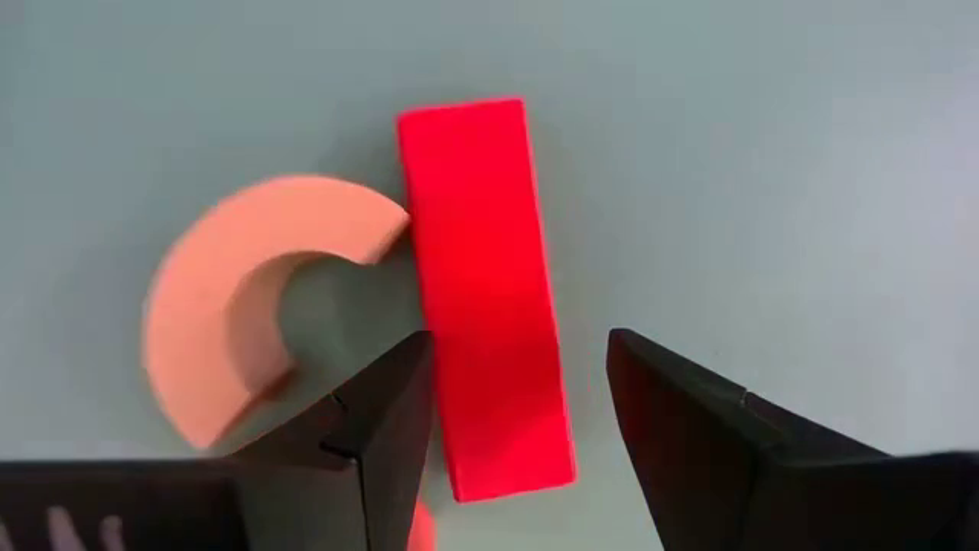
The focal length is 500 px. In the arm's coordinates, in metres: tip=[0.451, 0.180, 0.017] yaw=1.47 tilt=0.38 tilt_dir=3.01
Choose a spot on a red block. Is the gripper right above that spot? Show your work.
Red block: pixel (478, 231)
Where the gripper would land: (533, 355)
Error right in the picture ≈ -0.012 m
Error up in the picture ≈ 0.027 m
Picture right, in the arm's axes = (cos(yaw), sin(yaw)) = (cos(1.47), sin(1.47)) = (0.101, 0.995)
Picture up, in the arm's axes = (-sin(yaw), cos(yaw)) = (-0.995, 0.101)
Move = error right * picture right + error up * picture up = -0.012 * (0.101, 0.995) + 0.027 * (-0.995, 0.101) = (-0.028, -0.009) m
Target = tip + move = (0.451, 0.180) + (-0.028, -0.009) = (0.423, 0.171) m
Length of the move = sqrt((-0.028)^2 + (-0.009)^2) = 0.029 m
Lined up (within 0.02 m)? 0.029 >= 0.02, so no
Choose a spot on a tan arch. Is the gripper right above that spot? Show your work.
Tan arch: pixel (216, 357)
Where the gripper would land: (533, 355)
Error right in the picture ≈ -0.061 m
Error up in the picture ≈ 0.002 m
Picture right, in the arm's axes = (cos(yaw), sin(yaw)) = (cos(1.47), sin(1.47)) = (0.101, 0.995)
Picture up, in the arm's axes = (-sin(yaw), cos(yaw)) = (-0.995, 0.101)
Move = error right * picture right + error up * picture up = -0.061 * (0.101, 0.995) + 0.002 * (-0.995, 0.101) = (-0.008, -0.060) m
Target = tip + move = (0.451, 0.180) + (-0.008, -0.060) = (0.443, 0.120) m
Length of the move = sqrt((-0.008)^2 + (-0.060)^2) = 0.061 m
Lined up (within 0.02 m)? 0.061 >= 0.02, so no
